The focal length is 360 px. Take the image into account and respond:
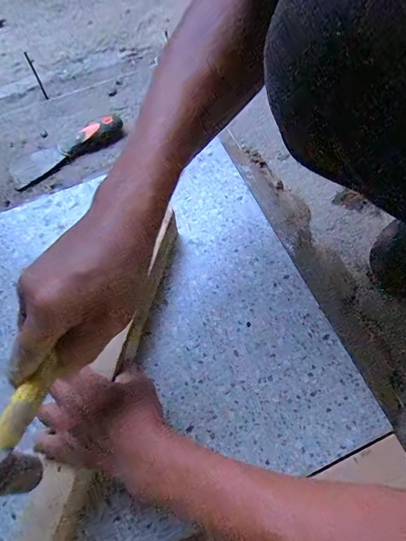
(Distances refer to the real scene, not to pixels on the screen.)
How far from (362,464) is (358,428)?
0.04 metres

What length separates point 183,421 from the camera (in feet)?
1.32

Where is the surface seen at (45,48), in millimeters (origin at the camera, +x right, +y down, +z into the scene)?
(-336, -475, 892)

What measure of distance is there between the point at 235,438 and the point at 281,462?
2.26 inches

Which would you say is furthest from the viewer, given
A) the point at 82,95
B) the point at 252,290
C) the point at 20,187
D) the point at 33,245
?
the point at 82,95

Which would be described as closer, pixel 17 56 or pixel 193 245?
pixel 193 245

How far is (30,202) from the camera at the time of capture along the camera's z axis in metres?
0.57

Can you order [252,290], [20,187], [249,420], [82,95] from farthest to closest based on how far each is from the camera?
[82,95] > [20,187] > [252,290] > [249,420]

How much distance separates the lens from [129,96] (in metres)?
0.73

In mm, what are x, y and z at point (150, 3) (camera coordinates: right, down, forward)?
(-117, -636, 980)

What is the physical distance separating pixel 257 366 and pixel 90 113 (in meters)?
0.56

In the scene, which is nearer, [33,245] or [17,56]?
[33,245]

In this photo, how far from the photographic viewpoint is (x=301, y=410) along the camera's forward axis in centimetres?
39.5

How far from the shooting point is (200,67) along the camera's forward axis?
31.5 cm

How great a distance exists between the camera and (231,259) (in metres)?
0.50

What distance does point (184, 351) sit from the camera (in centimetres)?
44.3

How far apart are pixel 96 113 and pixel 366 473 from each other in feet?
2.36

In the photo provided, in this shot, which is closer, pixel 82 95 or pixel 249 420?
pixel 249 420

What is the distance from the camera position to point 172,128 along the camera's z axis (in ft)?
1.04

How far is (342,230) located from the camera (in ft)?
1.79

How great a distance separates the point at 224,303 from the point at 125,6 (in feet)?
2.88

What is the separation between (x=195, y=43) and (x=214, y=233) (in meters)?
0.24

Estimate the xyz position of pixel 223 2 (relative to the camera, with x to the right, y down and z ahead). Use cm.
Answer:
(1.9, -20.6, 31.0)
